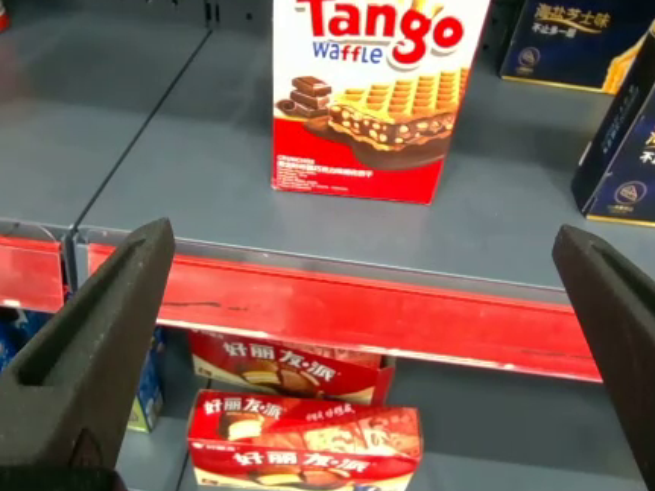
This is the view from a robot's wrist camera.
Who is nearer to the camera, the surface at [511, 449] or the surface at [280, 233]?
surface at [280, 233]

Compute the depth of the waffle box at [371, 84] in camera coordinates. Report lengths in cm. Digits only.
24.6

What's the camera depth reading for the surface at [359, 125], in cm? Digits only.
26.2

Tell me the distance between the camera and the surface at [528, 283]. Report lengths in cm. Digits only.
25.7

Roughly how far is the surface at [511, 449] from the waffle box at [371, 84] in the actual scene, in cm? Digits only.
53.0

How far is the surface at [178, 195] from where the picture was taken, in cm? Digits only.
28.8

